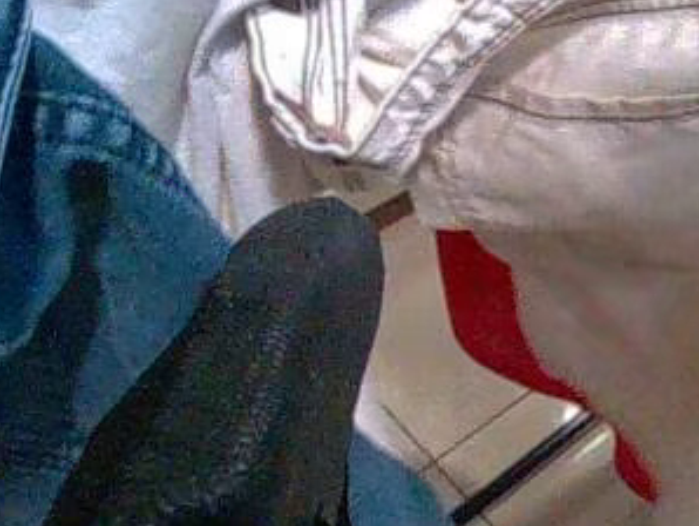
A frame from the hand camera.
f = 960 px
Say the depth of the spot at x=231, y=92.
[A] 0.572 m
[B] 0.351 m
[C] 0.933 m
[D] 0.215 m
B
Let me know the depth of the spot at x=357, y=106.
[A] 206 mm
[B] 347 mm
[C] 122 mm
B
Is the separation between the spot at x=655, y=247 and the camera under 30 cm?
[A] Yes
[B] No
B
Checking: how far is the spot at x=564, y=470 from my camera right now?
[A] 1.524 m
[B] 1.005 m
B
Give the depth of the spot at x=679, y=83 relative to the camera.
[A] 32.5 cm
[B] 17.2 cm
A
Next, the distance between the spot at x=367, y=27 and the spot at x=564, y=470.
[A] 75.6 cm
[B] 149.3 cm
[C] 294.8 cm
A
